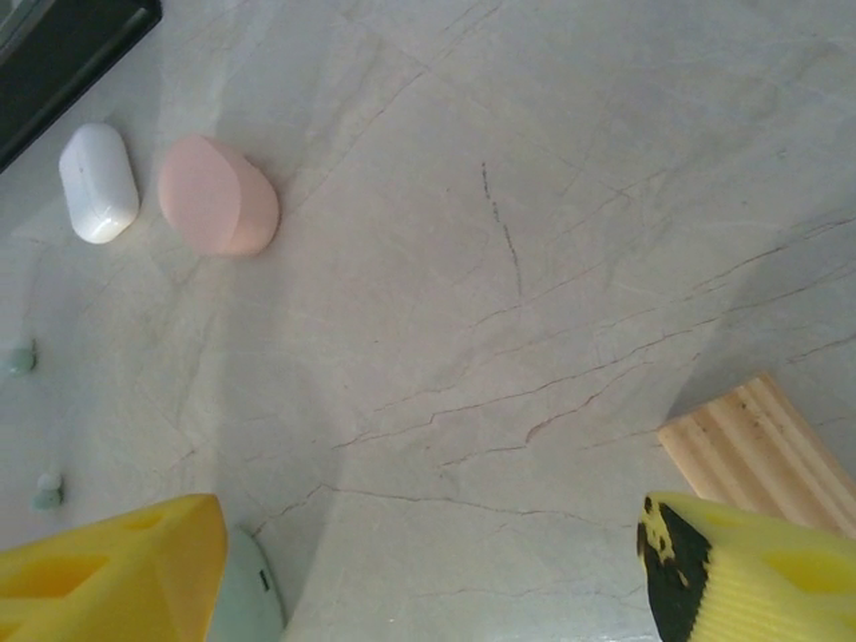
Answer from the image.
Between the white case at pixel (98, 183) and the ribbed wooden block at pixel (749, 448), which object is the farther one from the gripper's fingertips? The white case.
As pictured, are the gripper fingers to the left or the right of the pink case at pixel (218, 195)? Right.
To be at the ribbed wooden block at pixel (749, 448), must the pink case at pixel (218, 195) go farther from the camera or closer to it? Closer.
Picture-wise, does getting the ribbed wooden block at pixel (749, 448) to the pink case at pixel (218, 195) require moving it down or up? Up.
